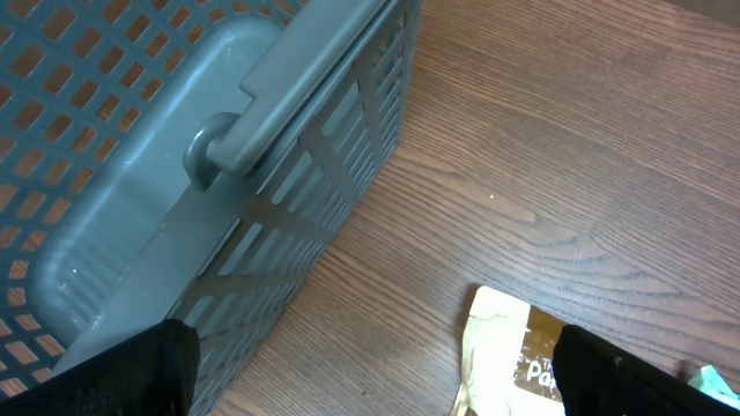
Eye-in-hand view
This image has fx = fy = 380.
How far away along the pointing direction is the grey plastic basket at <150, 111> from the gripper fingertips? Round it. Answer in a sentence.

The along-axis distance from the fingertips to the grey plastic basket at <150, 111> works out to 31 centimeters.

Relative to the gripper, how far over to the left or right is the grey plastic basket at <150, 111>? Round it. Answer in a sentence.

With respect to the gripper tips, the lateral displacement of the grey plastic basket at <150, 111> is 22 centimeters to the left.

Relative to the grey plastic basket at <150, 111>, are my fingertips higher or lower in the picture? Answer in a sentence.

In the picture, the fingertips appear lower than the grey plastic basket at <150, 111>.

